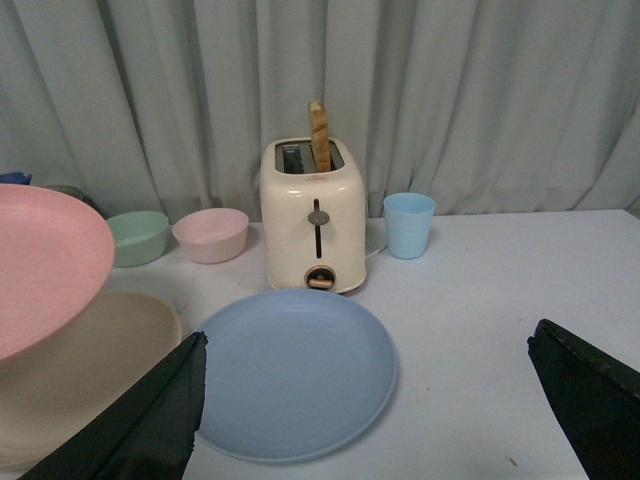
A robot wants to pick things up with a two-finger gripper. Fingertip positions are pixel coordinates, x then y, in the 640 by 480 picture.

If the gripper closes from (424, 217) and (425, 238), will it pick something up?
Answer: Yes

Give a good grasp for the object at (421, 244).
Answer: [[379, 225], [438, 227]]

